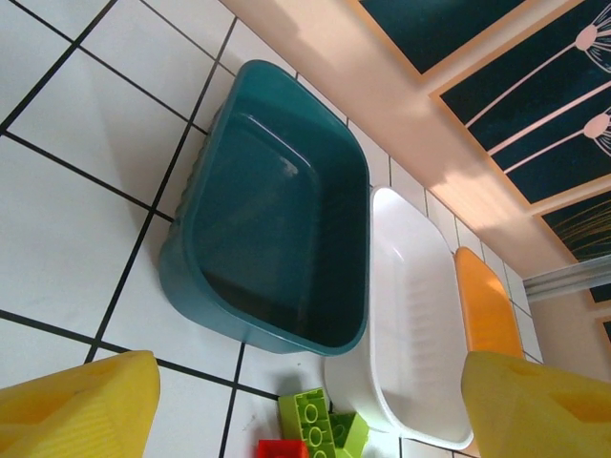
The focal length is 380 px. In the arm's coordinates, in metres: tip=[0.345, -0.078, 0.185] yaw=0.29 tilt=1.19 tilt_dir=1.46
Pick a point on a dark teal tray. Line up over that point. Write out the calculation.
Dark teal tray: at (277, 219)
Where the gripper would land: (79, 421)
Error right in the image ≈ 0.121 m
Error up in the image ≈ 0.182 m
Image right, in the arm's axes = (cos(yaw), sin(yaw)) = (cos(0.29), sin(0.29)) = (0.958, 0.286)
Image up, in the arm's axes = (-sin(yaw), cos(yaw)) = (-0.286, 0.958)
Move = error right × image right + error up × image up = 0.121 × (0.958, 0.286) + 0.182 × (-0.286, 0.958) = (0.064, 0.209) m
New position = tip + move = (0.345, -0.078) + (0.064, 0.209) = (0.409, 0.131) m
Distance to move = √(0.064² + 0.209²) = 0.219 m
Lined up already (within 0.02 m)? 0.219 ≥ 0.02, so no
